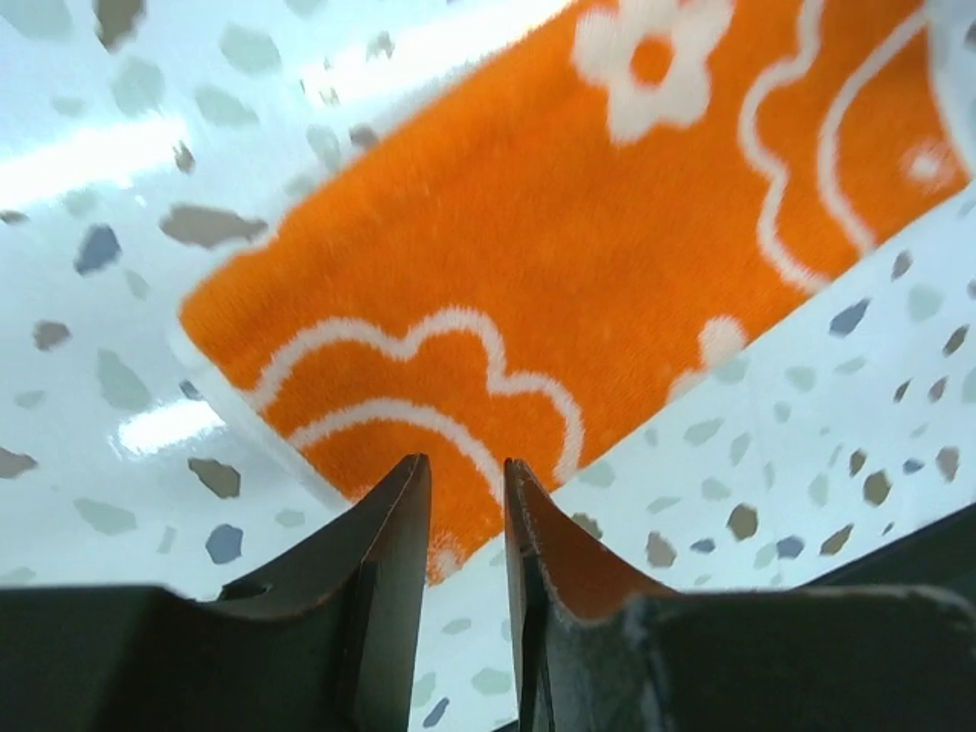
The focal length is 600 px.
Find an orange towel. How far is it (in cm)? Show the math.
Location: (662, 168)
Edge pixels: (479, 70), (704, 368)
Size in the image = sqrt((704 - 479)^2 + (368 - 70)^2) = 373 px
True size ≈ 12.2 cm
Distance = focal length * true size / size in the image = 600 * 12.2 / 373 = 19.6 cm
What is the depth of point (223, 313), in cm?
16.8
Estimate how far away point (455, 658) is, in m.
0.245
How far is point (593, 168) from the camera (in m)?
0.181
